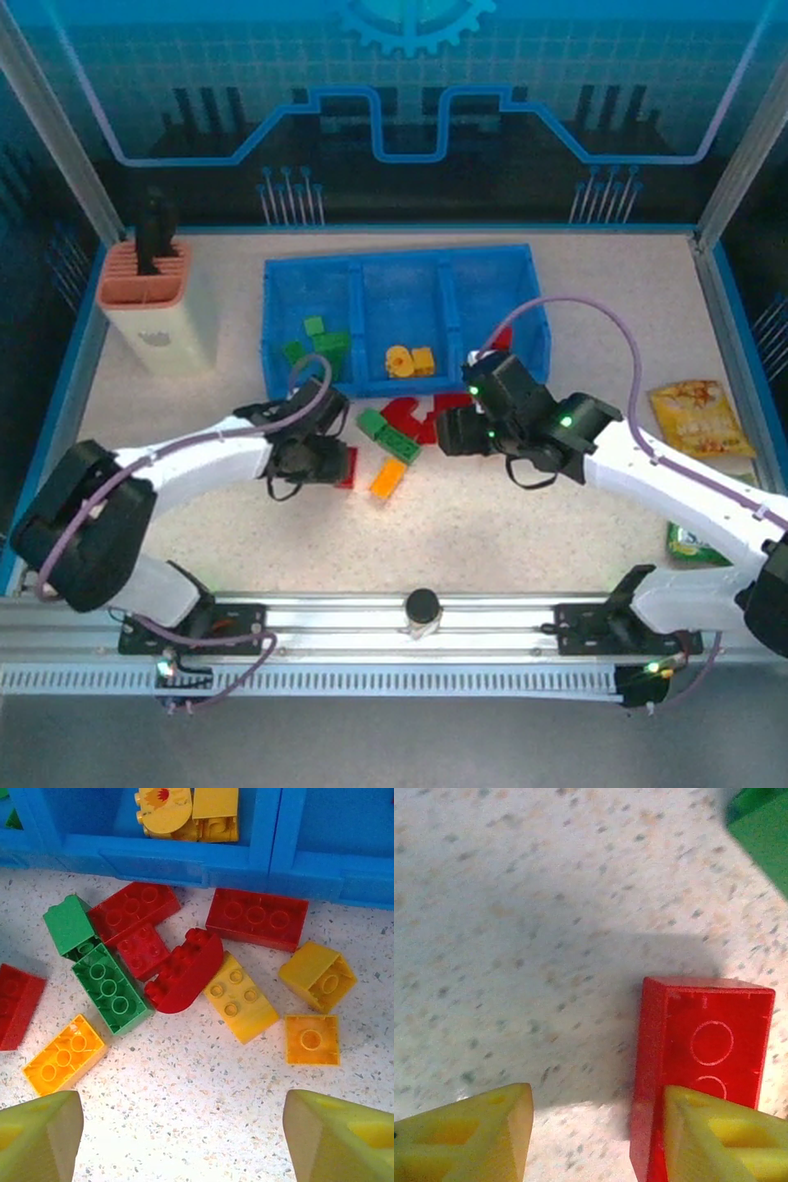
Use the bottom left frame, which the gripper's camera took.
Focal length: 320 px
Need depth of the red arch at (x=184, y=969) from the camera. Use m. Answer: 0.213
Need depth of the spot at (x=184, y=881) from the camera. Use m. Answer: 0.229
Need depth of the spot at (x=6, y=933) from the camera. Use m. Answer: 0.280
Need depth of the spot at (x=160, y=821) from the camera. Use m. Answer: 0.231
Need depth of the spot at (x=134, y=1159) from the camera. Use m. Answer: 0.230
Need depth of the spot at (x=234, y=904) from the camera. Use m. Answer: 0.226
